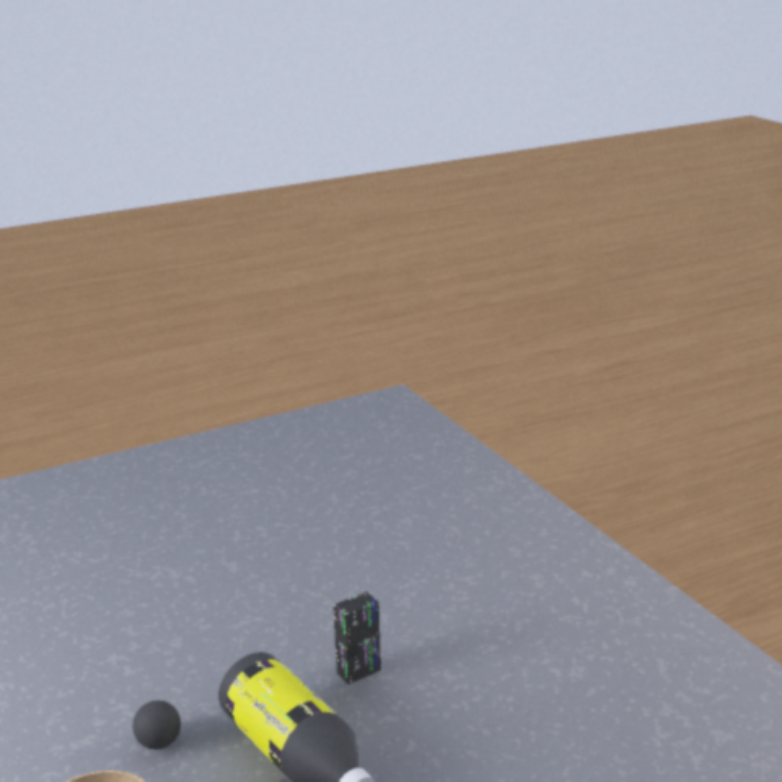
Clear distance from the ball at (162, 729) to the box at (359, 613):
161 mm
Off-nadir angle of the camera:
66 degrees
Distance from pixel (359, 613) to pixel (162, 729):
206 mm
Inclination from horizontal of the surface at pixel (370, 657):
90 degrees
